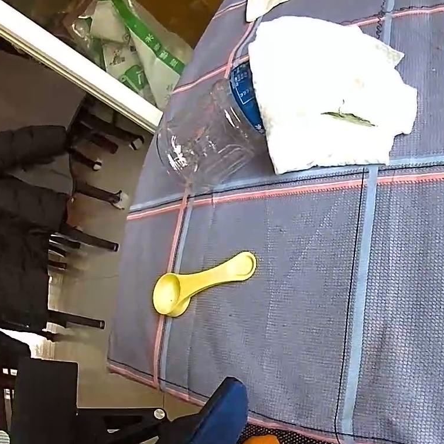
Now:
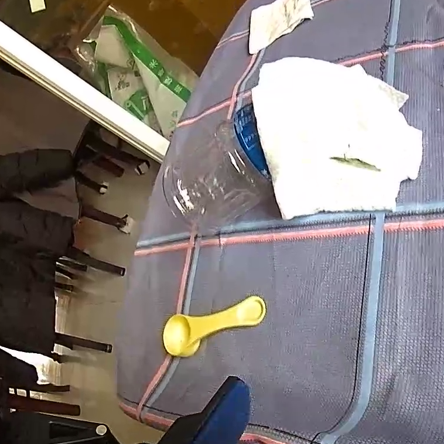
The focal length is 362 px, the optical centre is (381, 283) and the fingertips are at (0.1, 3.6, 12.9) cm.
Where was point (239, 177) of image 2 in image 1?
[233, 132]
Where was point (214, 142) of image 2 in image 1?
[210, 101]
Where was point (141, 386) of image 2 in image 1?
[130, 348]
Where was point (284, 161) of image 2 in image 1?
[278, 115]
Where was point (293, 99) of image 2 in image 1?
[290, 54]
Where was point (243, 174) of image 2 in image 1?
[237, 129]
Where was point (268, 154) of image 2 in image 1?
[263, 108]
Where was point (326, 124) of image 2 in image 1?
[323, 79]
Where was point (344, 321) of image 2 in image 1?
[335, 274]
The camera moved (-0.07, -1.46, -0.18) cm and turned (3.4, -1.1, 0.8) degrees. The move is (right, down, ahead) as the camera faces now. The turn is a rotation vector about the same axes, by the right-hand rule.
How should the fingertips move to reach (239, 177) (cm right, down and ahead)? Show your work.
In image 1: (233, 132)
Lens distortion: too large to triangulate
Estimated depth ≈ 21.1 cm
Right of the camera ≈ -9.1 cm
Down from the camera ≈ -6.8 cm
From the fingertips = (right, down, depth) - fingertips = (-9.1, -6.8, 21.1) - (0.1, 3.6, 12.9) = (-9.2, -10.4, 8.2) cm
Between the fingers? no
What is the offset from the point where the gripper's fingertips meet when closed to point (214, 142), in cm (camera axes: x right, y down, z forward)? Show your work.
In image 1: (210, 101)
Lens distortion: too large to triangulate
Estimated depth ≈ 20.6 cm
Right of the camera ≈ -11.0 cm
Down from the camera ≈ -9.2 cm
From the fingertips = (right, down, depth) - fingertips = (-11.0, -9.2, 20.6) - (0.1, 3.6, 12.9) = (-11.1, -12.8, 7.7) cm
Between the fingers? no
